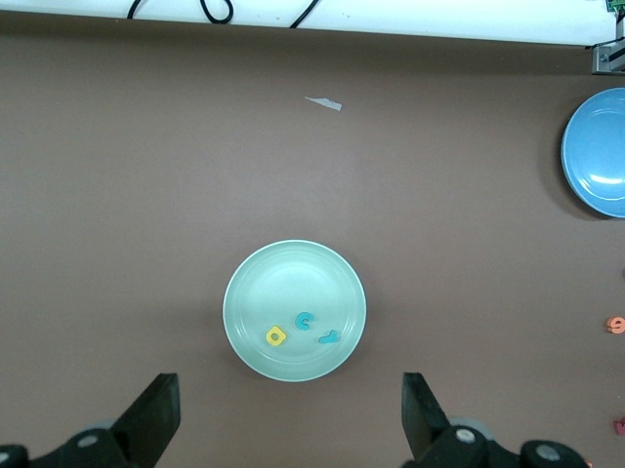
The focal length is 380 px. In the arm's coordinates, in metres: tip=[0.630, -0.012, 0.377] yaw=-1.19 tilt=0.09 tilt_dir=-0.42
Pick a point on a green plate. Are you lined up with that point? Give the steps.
Green plate: at (296, 287)
Spot straight below the gripper: (291, 276)
Gap right in the image ≈ 0.007 m
Gap up in the image ≈ -0.017 m
Image right, in the arm's axes = (cos(yaw), sin(yaw)) = (cos(-1.19), sin(-1.19)) = (0.372, -0.928)
Image up, in the arm's axes = (-sin(yaw), cos(yaw)) = (0.928, 0.372)
Move = gap right × image right + gap up × image up = 0.007 × (0.372, -0.928) + (-0.017) × (0.928, 0.372) = (-0.013, -0.013) m
Target = tip + move = (0.630, -0.012) + (-0.013, -0.013) = (0.617, -0.025) m
Distance to move = √((-0.013)² + (-0.013)²) = 0.018 m
Lined up (within 0.02 m)? 0.018 < 0.02, so yes
